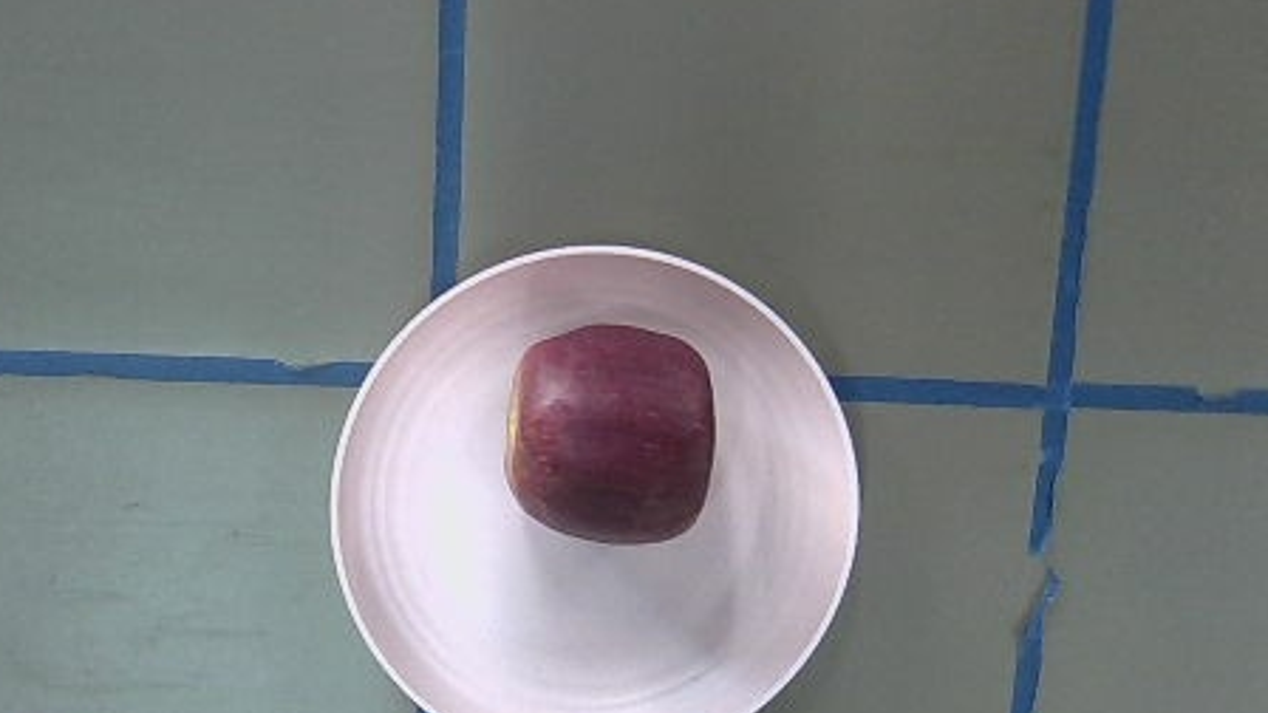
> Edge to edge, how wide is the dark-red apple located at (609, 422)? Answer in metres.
0.068 metres.
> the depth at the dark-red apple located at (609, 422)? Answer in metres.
0.432 metres.
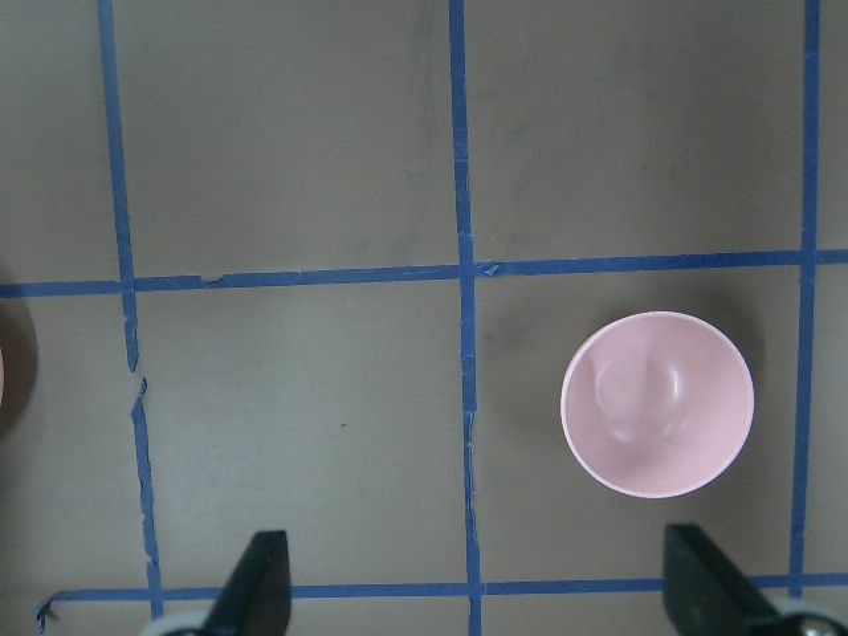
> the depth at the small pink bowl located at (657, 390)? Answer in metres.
0.435 metres.
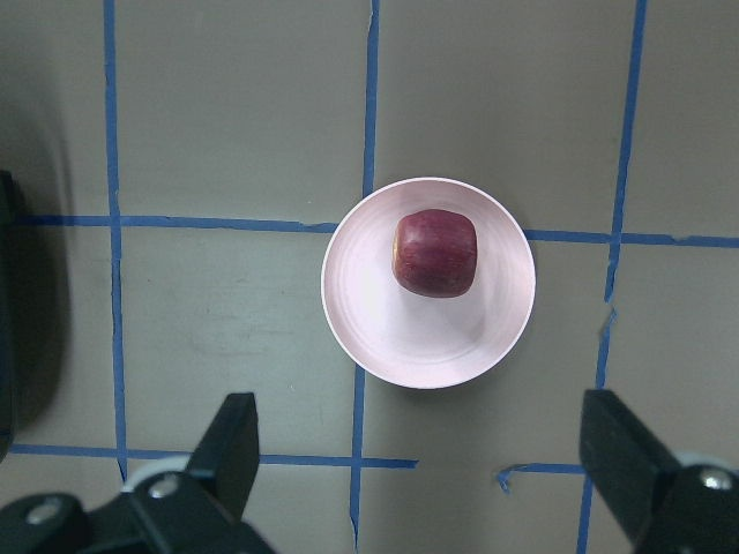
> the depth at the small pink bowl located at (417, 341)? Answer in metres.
0.525 metres.
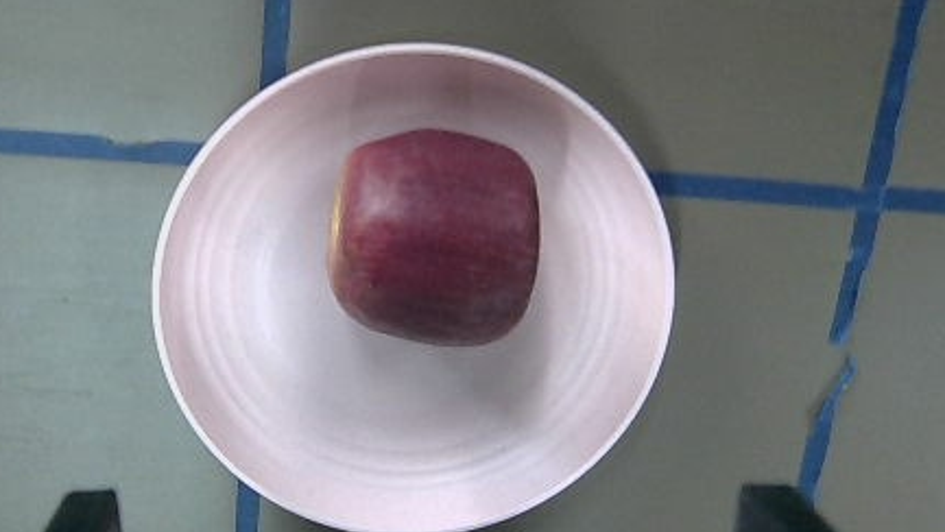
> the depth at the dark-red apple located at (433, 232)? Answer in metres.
0.322 metres.
